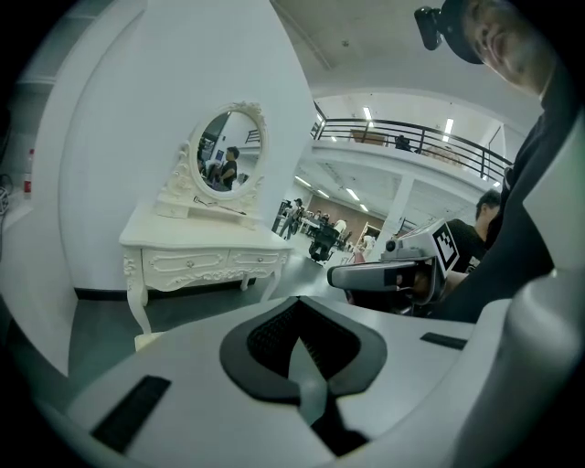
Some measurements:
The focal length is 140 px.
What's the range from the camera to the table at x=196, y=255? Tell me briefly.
Roughly 516mm.
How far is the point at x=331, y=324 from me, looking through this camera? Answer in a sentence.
The camera is 71mm from the point at x=331, y=324.
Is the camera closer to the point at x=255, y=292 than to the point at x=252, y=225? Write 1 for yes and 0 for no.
0
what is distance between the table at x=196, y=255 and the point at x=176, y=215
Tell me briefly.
Just about 316mm.
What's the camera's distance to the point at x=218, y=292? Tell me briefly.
Close to 1127mm.
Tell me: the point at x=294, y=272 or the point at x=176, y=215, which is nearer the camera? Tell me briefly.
The point at x=176, y=215, by the look of it.
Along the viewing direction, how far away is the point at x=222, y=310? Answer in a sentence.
It's 976mm away.
